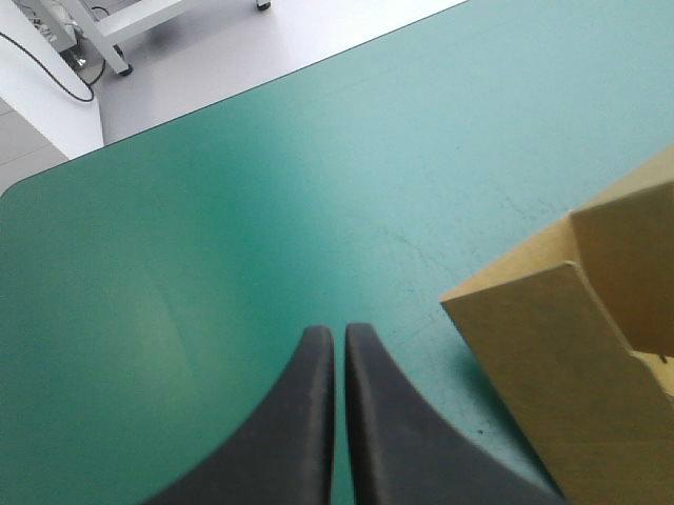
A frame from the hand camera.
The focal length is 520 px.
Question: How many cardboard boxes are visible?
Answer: There is one cardboard box visible.

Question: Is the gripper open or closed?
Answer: The gripper is almost closed, with only a narrow gap between its fingers.

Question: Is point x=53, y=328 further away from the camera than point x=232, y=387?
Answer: Yes.

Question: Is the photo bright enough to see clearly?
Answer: Yes, the scene is lit well enough to see clearly.

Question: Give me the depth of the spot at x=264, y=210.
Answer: 21 inches.

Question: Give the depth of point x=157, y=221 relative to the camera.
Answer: 21 inches.

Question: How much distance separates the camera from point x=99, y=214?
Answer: 22 inches.

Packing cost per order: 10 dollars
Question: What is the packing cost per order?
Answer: The packing cost per order is 10 dollars.

